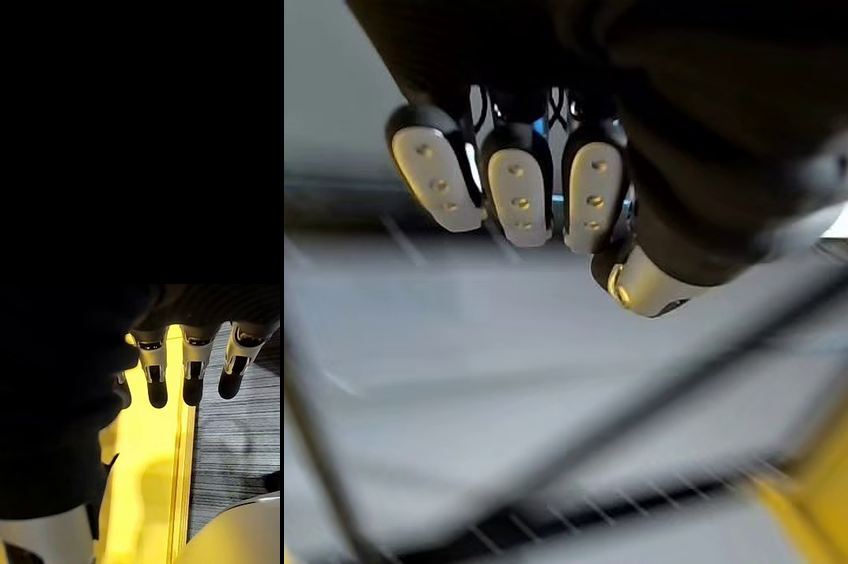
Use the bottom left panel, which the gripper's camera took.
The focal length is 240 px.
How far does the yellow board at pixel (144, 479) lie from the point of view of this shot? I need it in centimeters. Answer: 42.1 cm
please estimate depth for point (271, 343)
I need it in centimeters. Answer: 53.1 cm
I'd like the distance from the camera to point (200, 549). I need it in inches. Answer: 2.5 in
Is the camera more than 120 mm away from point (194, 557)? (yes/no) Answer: No
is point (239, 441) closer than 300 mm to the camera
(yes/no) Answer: No
